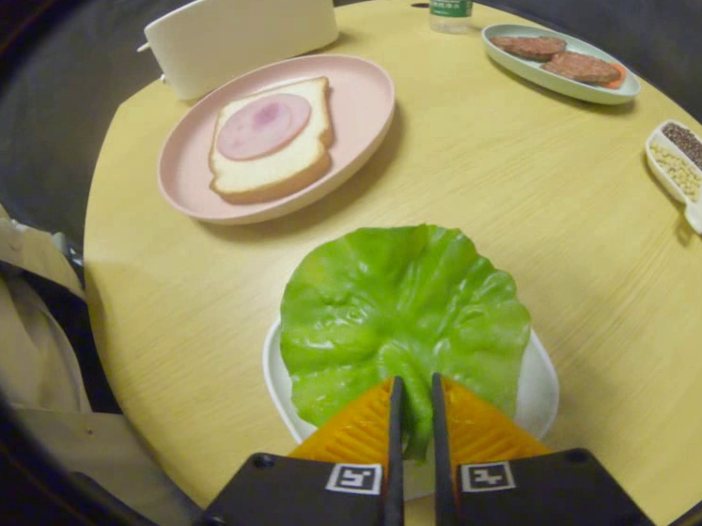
Looking at the point at x=202, y=270 and the leafy greens at x=403, y=311, what sits nearer the lens is the leafy greens at x=403, y=311.
Looking at the point at x=413, y=81 and the point at x=217, y=422, what sits nearer the lens is the point at x=217, y=422.
Looking at the point at x=290, y=264 and the point at x=358, y=453, what sits nearer the lens is the point at x=358, y=453.
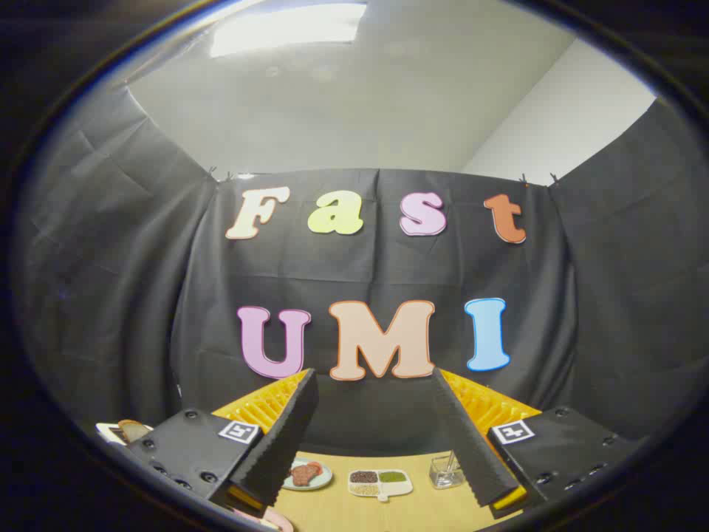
Looking at the point at x=349, y=369 and the point at x=363, y=124, what sits nearer the lens is the point at x=349, y=369.
Looking at the point at x=503, y=292 and the point at x=377, y=408, what sits nearer the lens is the point at x=377, y=408.
Looking at the point at x=433, y=152 and the point at x=526, y=361, what sits nearer the lens is the point at x=526, y=361.
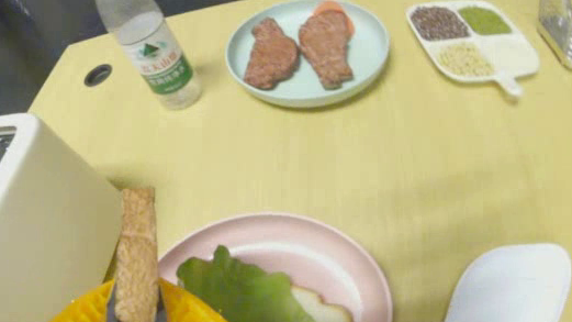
Looking at the table at x=417, y=161 and the pink plate at x=352, y=258, what sits nearer the lens is the pink plate.
Looking at the toaster at x=10, y=232 and the bottle at x=145, y=34, what sits nearer the lens is the toaster.
Looking at the point at x=237, y=223 and the greens at x=253, y=297, what sits nearer the lens is the greens at x=253, y=297.
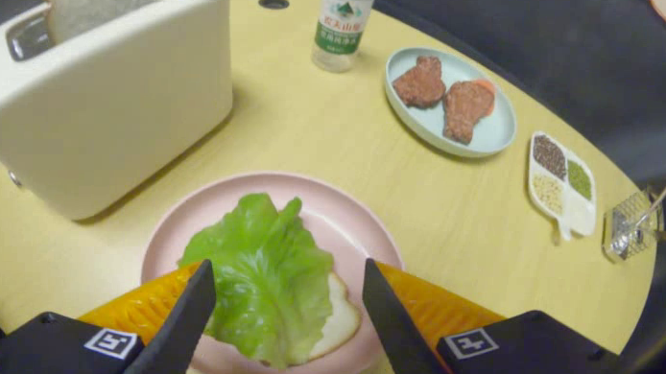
Looking at the pale blue plate at x=495, y=133 and the pink plate at x=351, y=218, what sits nearer the lens is the pink plate.
Looking at the point at x=404, y=367 and the cream toaster at x=102, y=92, what sits nearer the lens is the point at x=404, y=367.
Looking at the point at x=65, y=53 and the point at x=251, y=52, what sits nearer the lens is the point at x=65, y=53.
